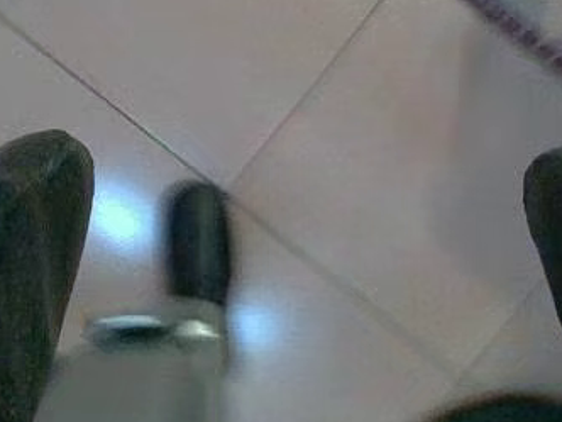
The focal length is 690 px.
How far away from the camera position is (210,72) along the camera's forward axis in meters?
0.643

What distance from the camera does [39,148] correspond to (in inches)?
3.45

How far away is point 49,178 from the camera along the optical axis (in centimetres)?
8.0

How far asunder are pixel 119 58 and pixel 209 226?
183 millimetres

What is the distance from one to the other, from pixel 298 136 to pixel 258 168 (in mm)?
49

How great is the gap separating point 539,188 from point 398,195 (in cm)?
55.7

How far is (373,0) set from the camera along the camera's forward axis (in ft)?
2.127

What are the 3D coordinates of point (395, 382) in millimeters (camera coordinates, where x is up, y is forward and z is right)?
(-160, 677, 107)

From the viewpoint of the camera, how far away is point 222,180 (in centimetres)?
64.5

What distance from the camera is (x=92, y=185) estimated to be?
10.6 cm

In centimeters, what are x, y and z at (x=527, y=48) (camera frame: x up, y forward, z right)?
(15.6, 65.1, 23.5)

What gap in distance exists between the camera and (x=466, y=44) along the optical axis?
645 millimetres

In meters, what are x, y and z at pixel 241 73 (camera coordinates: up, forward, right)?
(0.133, 0.645, -0.039)

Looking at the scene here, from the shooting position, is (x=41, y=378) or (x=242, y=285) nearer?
(x=41, y=378)

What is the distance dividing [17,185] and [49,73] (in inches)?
24.62

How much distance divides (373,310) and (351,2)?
11.69 inches

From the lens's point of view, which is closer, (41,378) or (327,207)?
(41,378)

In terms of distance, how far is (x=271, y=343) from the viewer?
0.664m

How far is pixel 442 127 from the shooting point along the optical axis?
0.651 m

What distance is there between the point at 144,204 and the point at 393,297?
0.839 feet
